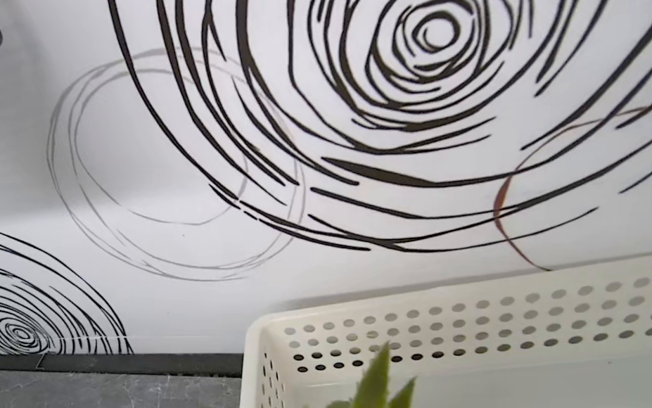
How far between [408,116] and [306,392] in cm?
21.3

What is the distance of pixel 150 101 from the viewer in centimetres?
30.3

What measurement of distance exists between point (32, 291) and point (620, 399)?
503 mm

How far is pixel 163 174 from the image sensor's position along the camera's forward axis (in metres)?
0.34

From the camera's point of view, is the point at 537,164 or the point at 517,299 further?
the point at 517,299

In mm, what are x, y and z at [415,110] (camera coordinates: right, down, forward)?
(47, -48, 302)

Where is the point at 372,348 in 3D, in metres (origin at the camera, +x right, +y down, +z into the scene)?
(0.033, 0.105, 0.373)

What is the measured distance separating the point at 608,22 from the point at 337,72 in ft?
0.41

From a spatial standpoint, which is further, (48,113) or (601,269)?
(601,269)

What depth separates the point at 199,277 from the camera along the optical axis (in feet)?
1.31

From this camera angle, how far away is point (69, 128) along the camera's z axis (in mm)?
316

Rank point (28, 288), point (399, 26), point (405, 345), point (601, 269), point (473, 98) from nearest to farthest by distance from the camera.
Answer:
point (399, 26) → point (473, 98) → point (601, 269) → point (405, 345) → point (28, 288)

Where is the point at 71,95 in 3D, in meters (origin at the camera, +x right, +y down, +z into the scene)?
(-0.172, -0.070, 0.301)

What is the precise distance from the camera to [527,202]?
1.101 ft

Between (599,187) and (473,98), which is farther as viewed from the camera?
(599,187)

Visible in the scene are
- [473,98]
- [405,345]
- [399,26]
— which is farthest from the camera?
[405,345]

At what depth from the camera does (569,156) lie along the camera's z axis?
316 millimetres

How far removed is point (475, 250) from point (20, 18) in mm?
330

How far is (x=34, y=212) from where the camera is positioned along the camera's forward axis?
1.208 feet

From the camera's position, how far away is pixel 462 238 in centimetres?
35.6

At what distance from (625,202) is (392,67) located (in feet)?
0.53

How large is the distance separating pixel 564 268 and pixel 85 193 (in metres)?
0.35

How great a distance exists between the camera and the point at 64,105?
1.005 ft
